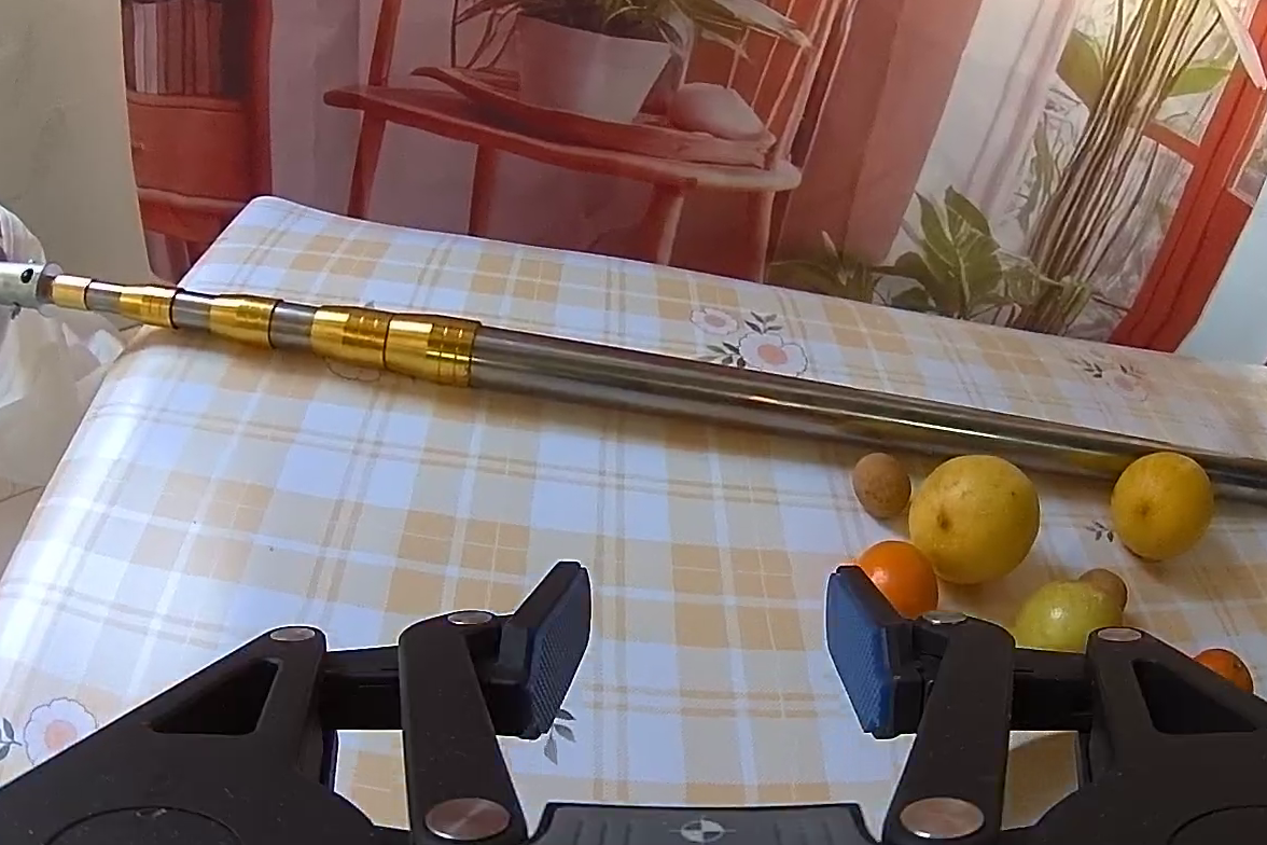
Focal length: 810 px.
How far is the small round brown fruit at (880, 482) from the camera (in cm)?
37.5
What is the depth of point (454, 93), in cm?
69.9
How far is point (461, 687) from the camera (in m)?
0.084
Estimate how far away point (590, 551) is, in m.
0.309
